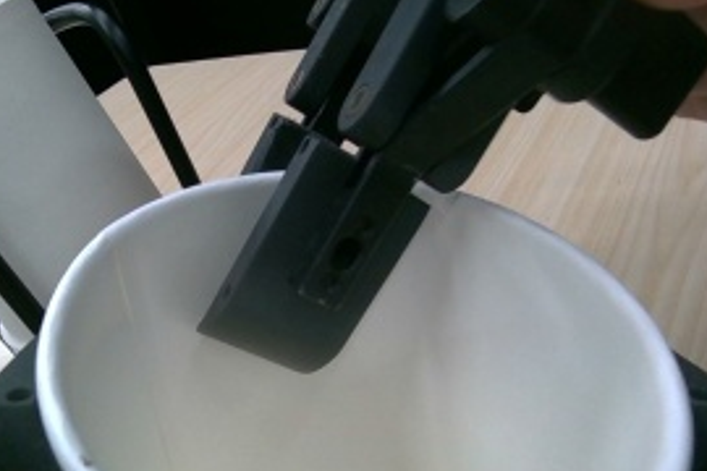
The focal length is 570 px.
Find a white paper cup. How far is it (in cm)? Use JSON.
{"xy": [446, 409], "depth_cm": 10.2}
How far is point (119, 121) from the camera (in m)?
0.51
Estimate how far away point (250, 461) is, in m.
0.12
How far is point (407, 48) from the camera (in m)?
0.08
